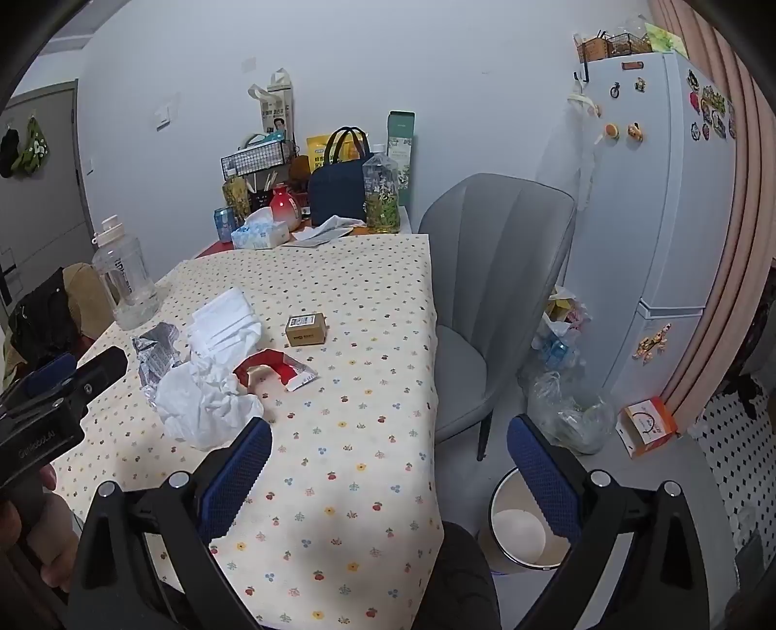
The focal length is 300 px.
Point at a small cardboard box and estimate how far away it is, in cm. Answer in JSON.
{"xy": [303, 329], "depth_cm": 36.1}
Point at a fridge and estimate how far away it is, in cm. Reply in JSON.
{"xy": [629, 250], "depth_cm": 73.3}
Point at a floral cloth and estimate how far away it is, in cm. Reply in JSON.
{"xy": [335, 537], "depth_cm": 18.3}
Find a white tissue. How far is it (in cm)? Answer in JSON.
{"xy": [203, 407], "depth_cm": 23.3}
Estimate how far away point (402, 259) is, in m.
0.594
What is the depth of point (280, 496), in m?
0.210
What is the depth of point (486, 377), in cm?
72.0
